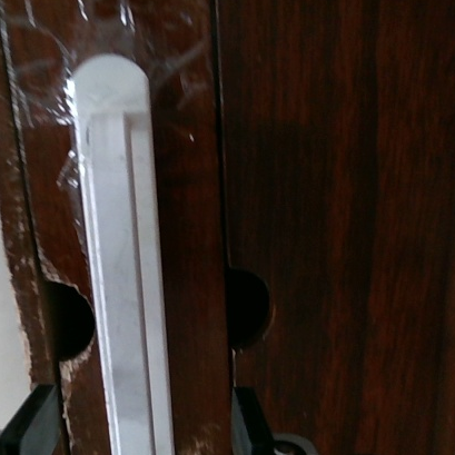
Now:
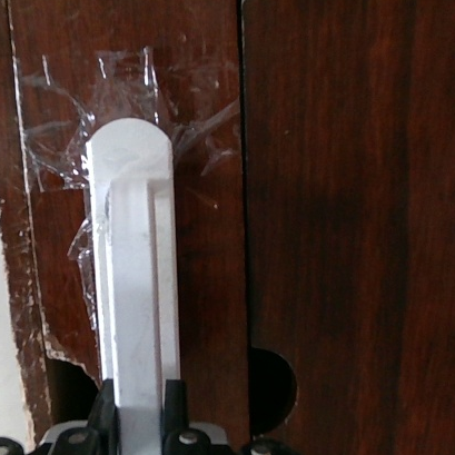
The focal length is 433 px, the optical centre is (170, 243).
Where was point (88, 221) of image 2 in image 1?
[74, 154]
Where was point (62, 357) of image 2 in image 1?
[57, 279]
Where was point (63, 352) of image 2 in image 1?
[58, 274]
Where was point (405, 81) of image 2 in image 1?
[374, 5]
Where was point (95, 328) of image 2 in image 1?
[85, 252]
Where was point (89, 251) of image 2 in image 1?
[76, 181]
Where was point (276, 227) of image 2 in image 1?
[251, 152]
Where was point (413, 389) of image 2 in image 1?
[382, 306]
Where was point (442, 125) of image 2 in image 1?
[410, 48]
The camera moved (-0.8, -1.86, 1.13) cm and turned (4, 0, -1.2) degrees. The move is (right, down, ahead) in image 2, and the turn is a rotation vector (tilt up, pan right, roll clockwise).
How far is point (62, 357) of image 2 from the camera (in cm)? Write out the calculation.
In image 1: (57, 279)
Lens distortion: small
With the camera's turn undone = (57, 279) rotated by (-4, 0, 1.2) degrees = (55, 307)
Shift in y = 307 − 357 = -50 px
Pixels from centre = 307 − 243 = 64 px
Depth = (focal length × move down − pixels from centre × move ahead) / shift = (433 × (-1.86) − 64 × 1.13) / (-50) = (-805.38 − 72.32) / (-50) = -877.7 / (-50) = 17.6 cm
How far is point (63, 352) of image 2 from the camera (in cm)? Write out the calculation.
In image 1: (58, 274)
Lens distortion: small
With the camera's turn undone = (58, 274) rotated by (-4, 0, 1.2) degrees = (56, 302)
Shift in y = 302 − 352 = -50 px
Pixels from centre = 302 − 243 = 59 px
Depth = (focal length × move down − pixels from centre × move ahead) / shift = (433 × (-1.86) − 59 × 1.13) / (-50) = (-805.38 − 66.67) / (-50) = -872.05 / (-50) = 17.4 cm
